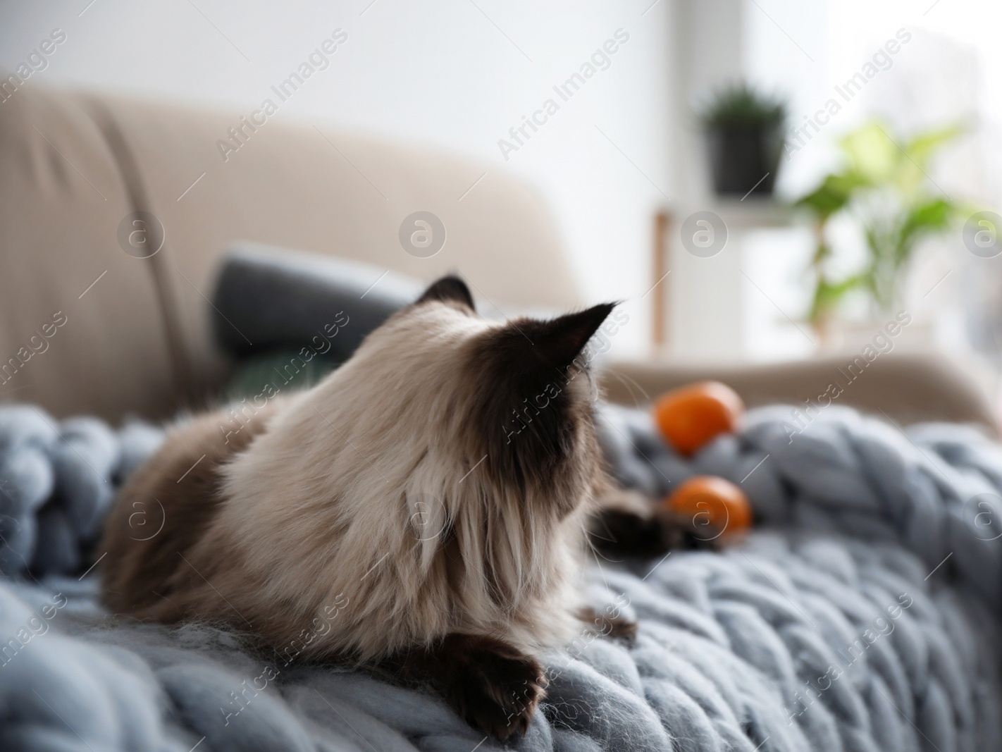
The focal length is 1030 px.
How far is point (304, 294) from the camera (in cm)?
80.8
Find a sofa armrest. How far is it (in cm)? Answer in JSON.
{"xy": [824, 387], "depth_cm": 93.9}
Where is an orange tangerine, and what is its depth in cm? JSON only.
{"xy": [698, 414], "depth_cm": 81.7}
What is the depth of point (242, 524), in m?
0.53
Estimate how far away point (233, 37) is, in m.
1.14
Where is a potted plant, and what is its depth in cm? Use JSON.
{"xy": [879, 216], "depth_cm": 180.4}
